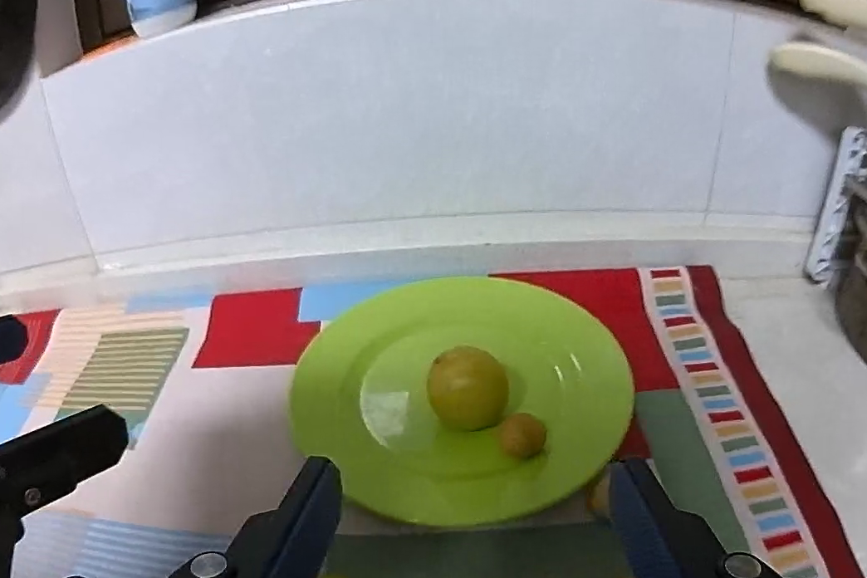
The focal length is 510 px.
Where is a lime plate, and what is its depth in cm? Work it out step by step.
Position in the image: (570, 350)
Endpoints: (289, 402), (634, 402)
Size in the image = 634 − 289 = 345 px
Physical size ≈ 21.6 cm
Depth = focal length × physical size / size in the image = 510 × 21.6 / 345 = 31.9 cm
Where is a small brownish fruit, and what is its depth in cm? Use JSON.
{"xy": [521, 435], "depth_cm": 27.9}
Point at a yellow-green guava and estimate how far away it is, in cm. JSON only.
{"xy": [467, 386], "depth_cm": 28.7}
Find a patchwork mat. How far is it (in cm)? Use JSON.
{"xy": [734, 467], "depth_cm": 27.9}
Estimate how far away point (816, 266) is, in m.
0.415
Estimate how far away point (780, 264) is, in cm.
43.8
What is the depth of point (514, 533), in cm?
25.5
